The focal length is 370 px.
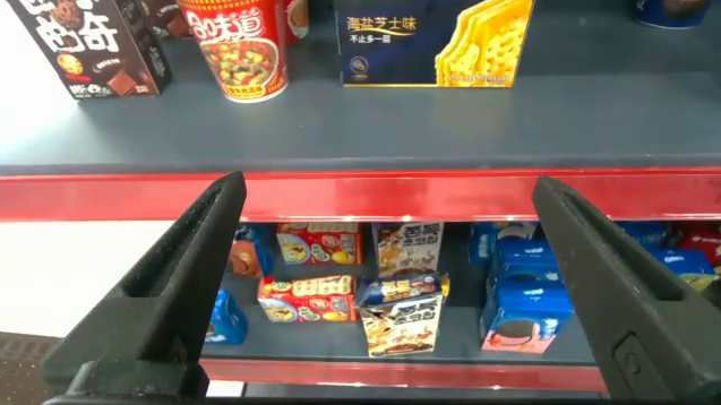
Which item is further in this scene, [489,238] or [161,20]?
[489,238]

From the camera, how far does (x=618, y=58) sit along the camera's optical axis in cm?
37.8

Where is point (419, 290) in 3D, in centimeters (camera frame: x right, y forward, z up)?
(7.7, 48.6, -11.5)

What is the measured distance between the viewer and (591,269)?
0.293 feet

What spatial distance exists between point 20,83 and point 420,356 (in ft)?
2.002

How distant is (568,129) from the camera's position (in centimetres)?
29.9

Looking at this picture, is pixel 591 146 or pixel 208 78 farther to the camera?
pixel 208 78

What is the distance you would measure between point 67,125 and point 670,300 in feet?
1.398

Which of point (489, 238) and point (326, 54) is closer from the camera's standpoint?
point (326, 54)

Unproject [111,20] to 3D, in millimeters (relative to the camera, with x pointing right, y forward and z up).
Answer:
(-210, 310, 153)

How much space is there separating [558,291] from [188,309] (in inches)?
20.44

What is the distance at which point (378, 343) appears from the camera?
0.541 metres

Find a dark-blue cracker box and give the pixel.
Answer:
(432, 43)

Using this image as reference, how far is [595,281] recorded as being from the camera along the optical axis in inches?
3.44

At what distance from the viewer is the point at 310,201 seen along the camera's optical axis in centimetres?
28.1

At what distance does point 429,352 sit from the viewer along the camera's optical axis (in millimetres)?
577

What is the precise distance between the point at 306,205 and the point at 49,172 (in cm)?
21.2

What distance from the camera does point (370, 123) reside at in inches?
12.25
